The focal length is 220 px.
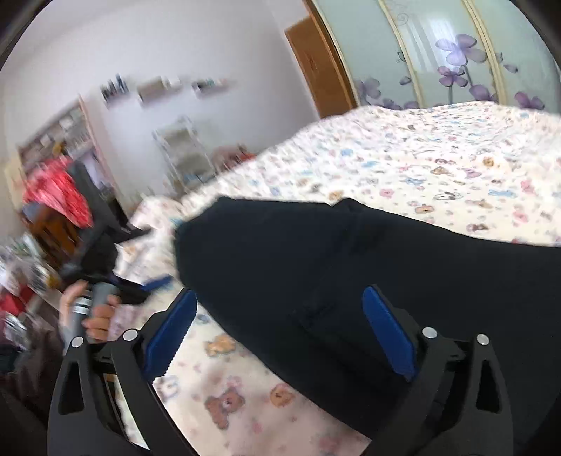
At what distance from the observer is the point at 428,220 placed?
9.71 inches

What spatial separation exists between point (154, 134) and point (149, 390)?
243.9cm

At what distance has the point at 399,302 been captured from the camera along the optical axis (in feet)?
0.493

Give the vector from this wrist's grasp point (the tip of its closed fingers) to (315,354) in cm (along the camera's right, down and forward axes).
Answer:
(2.8, 7.1, 3.2)

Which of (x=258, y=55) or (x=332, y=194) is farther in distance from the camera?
(x=258, y=55)

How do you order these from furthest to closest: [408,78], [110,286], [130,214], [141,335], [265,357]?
[130,214]
[408,78]
[110,286]
[265,357]
[141,335]

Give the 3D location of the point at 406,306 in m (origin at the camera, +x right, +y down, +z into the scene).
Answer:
(0.100, 0.062, 0.144)

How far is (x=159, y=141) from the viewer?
5.689ft

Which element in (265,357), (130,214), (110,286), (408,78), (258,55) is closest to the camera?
(265,357)

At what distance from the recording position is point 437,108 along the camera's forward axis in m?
0.738

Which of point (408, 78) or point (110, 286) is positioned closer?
point (110, 286)

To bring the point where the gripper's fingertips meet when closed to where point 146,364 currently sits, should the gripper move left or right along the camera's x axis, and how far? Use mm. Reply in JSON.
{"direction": "left", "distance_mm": 50}

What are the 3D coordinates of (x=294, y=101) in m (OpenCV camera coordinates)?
(0.197, -1.932, 2.874)

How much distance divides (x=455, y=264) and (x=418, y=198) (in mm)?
186

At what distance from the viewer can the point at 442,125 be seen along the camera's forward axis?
0.586 metres

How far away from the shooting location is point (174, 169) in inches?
75.66

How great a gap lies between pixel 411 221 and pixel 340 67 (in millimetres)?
2433

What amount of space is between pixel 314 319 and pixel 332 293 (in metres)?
0.030

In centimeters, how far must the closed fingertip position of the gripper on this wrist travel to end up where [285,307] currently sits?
9.4

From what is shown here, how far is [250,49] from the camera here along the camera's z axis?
2.220 m

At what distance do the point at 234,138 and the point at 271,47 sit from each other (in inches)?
65.24

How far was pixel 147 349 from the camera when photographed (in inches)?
2.37

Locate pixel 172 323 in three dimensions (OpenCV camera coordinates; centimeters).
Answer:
(-4.8, 4.2, 8.1)

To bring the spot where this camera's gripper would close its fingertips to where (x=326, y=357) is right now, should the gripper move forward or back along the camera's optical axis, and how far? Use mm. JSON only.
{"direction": "forward", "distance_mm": 26}

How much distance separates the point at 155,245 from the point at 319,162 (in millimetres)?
497

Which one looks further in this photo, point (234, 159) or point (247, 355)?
point (234, 159)

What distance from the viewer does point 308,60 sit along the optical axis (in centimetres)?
253.7
